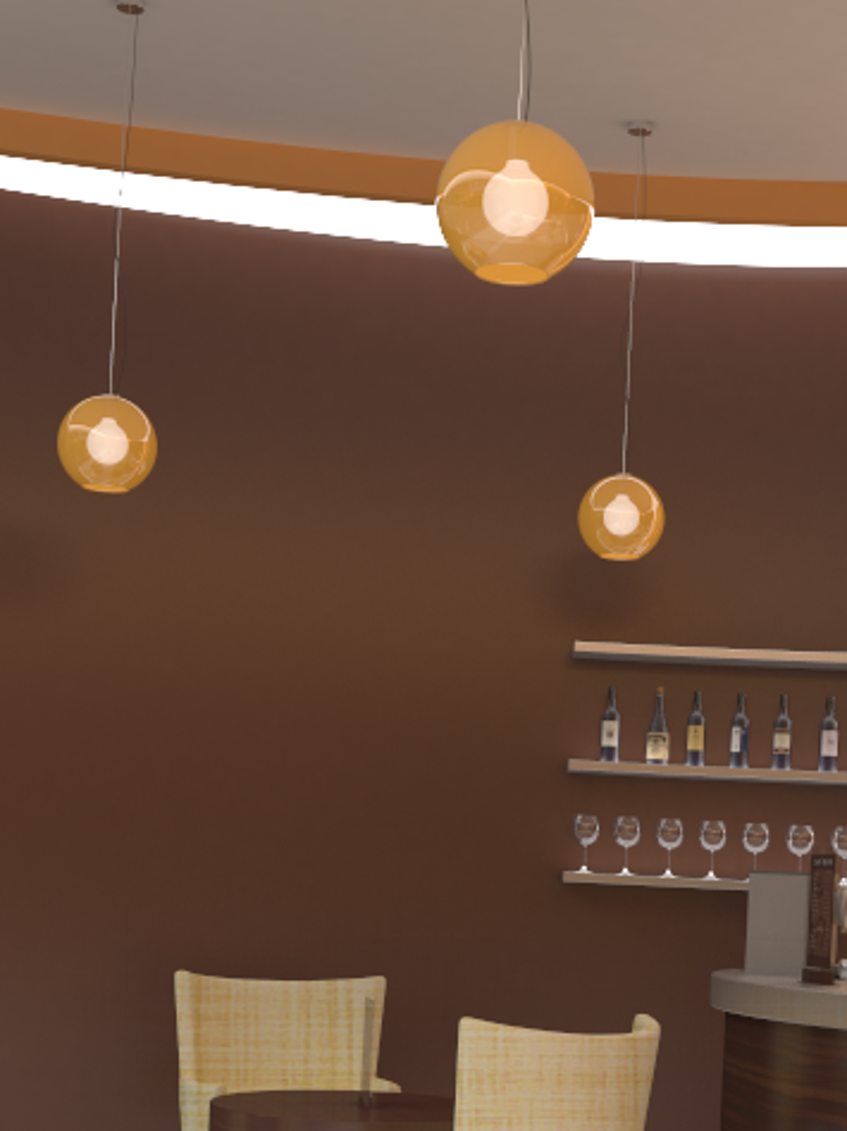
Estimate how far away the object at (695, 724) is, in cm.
807.8
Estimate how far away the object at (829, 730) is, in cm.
802.9
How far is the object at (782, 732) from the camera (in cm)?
805.0
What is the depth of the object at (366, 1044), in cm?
628.3
